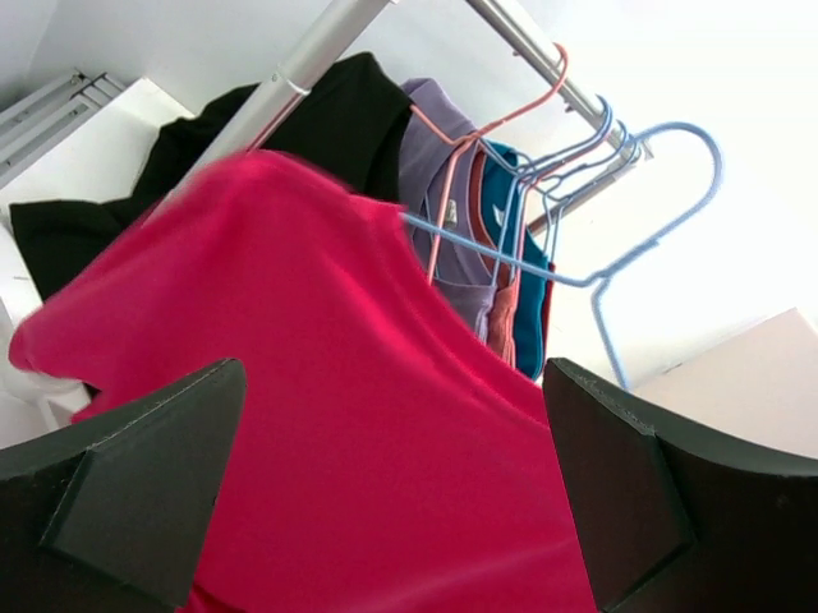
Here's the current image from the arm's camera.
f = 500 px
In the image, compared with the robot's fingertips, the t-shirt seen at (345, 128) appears higher.
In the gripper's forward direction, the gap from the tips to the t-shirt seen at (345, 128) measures 35.2 centimetres.
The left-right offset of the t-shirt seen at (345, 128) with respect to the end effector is 5.7 centimetres to the left.
